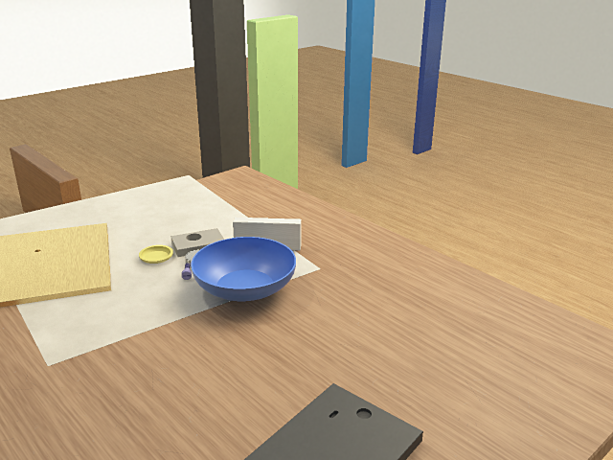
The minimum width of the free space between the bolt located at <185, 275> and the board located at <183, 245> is 4.2 cm.
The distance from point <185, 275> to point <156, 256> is 8.7 cm.
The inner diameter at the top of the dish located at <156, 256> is 4.5 cm.
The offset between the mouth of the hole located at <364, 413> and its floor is 0.4 cm.
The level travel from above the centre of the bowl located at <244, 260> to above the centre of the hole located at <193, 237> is 16.2 cm.
